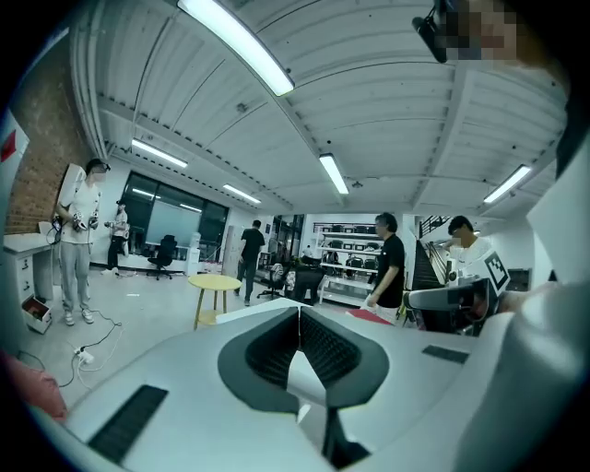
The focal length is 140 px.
* **distance from camera to pixel (352, 169):** 2.41m
* **depth of pixel (403, 198):** 2.97m
* **distant one of pixel (218, 239), pixel (351, 207):** pixel (218, 239)
* **camera range to pixel (193, 189):** 3.69m
